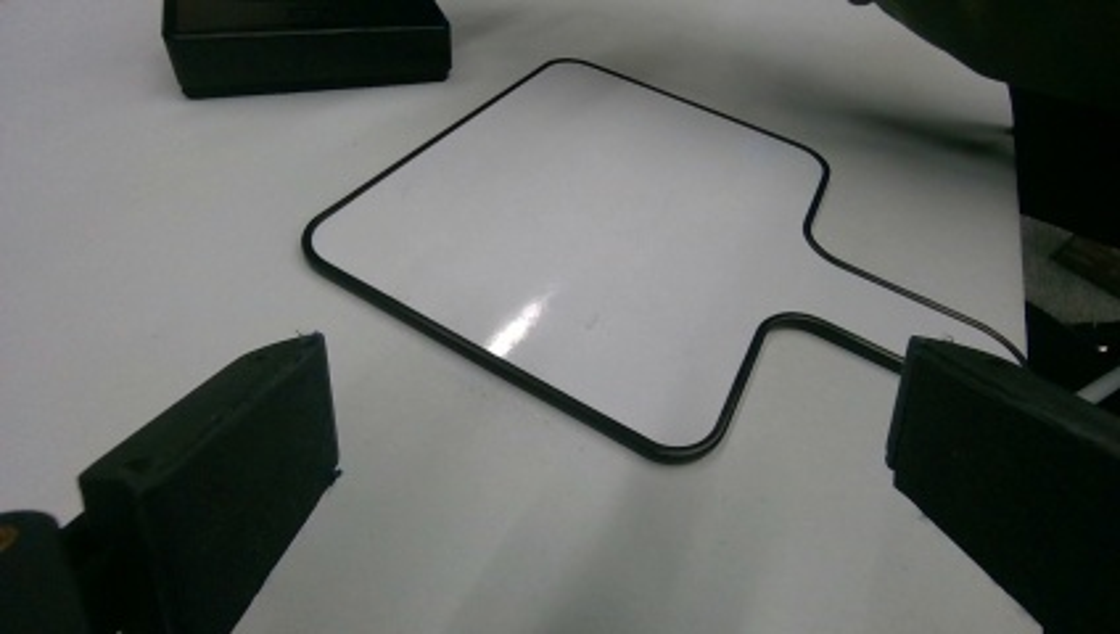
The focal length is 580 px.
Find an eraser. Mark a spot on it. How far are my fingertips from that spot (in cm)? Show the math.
Where the fingertips would meet: pixel (609, 355), depth: about 11.4 cm
Eraser: pixel (310, 43), depth: about 26.1 cm
Forward = object depth - fingertip depth = 26.1 - 11.4 = 14.7 cm
Right of the fingertips: about -12.4 cm
Down from the fingertips: about -13.3 cm
Distance = sqrt(forward^2 + right^2 + down^2) = sqrt(14.7^2 + (-12.4)^2 + (-13.3)^2) = 23.4 cm
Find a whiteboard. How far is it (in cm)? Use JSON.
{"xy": [582, 252], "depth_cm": 22.1}
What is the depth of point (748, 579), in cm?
15.1
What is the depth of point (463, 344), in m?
0.185
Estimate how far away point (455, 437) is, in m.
0.167
